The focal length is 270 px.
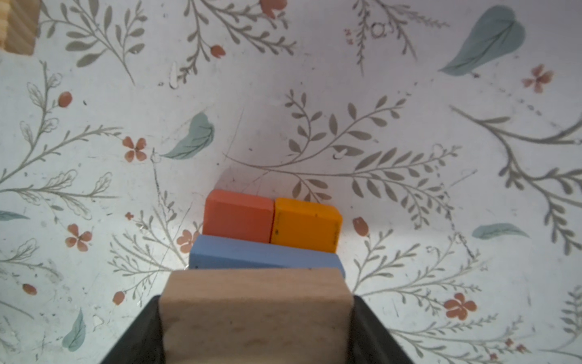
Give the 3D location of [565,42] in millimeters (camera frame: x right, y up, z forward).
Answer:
(111, 54, 121)

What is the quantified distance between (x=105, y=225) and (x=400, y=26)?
0.161m

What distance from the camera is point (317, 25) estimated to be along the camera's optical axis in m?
0.112

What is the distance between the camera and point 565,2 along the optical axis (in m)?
0.117

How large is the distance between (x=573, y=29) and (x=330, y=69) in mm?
97

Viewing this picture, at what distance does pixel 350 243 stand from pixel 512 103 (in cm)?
8.9

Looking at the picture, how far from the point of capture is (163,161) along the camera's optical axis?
0.400 feet

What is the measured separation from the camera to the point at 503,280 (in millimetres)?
147

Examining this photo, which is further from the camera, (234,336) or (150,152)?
(150,152)

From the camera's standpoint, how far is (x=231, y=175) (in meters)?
0.126

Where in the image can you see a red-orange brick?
[237, 214]

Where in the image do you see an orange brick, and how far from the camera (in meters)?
(306, 223), 0.118 meters

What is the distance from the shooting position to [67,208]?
124 millimetres

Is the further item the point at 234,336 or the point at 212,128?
the point at 212,128

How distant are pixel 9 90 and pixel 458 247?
223 millimetres

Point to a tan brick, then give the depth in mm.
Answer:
[257, 333], 88 mm

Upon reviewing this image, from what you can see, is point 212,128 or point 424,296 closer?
point 212,128

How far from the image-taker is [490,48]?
120mm

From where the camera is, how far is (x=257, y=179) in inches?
5.00

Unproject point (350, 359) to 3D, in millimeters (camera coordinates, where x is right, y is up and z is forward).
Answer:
(18, -53, 95)

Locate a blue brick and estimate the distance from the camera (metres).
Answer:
(263, 254), 0.110 metres
